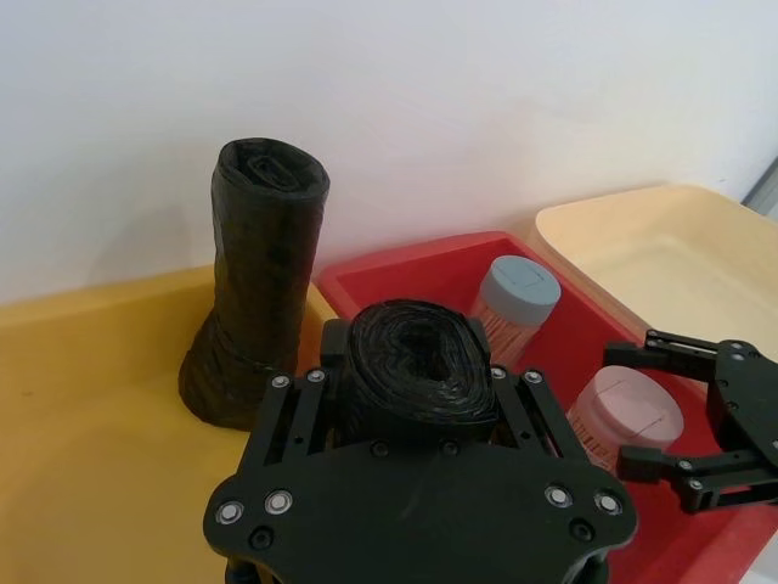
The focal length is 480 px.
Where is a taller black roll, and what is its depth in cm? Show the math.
Location: (261, 280)
Endpoints: (214, 277), (306, 294)
Span in pixels = √((306 − 214)² + (294 − 277)²) = 94 px
True span ≈ 4.4 cm
Distance = focal length × true span / span in pixels = 480 × 4.4 / 94 = 22.5 cm
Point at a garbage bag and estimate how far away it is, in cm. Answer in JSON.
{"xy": [413, 347], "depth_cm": 15.4}
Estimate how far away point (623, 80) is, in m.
0.413
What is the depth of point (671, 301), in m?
0.565
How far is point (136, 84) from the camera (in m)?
0.191
